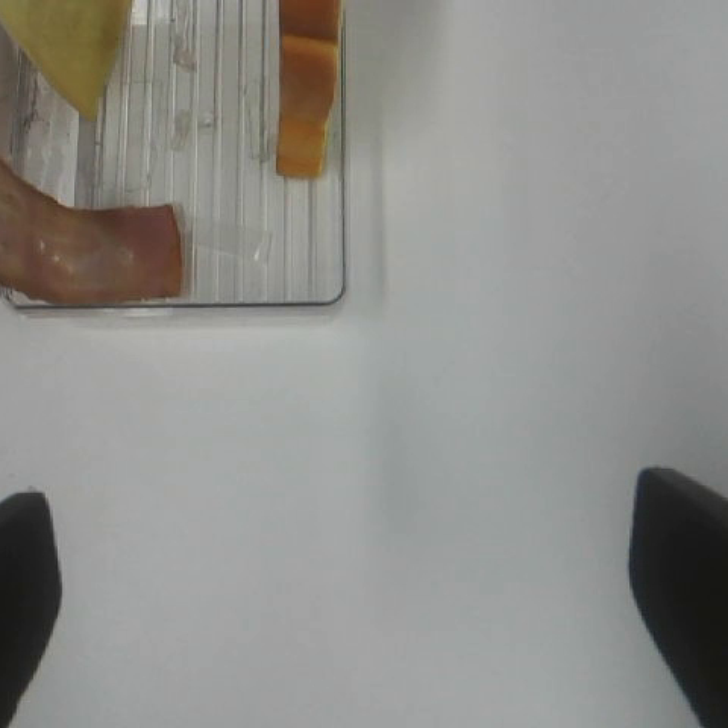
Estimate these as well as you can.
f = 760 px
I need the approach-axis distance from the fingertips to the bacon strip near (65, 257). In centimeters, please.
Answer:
about 21.9 cm
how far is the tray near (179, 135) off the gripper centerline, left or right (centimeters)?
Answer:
6.6 cm to the left
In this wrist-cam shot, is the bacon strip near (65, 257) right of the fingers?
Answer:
no
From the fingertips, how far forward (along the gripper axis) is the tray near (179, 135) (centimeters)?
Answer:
about 26.6 cm
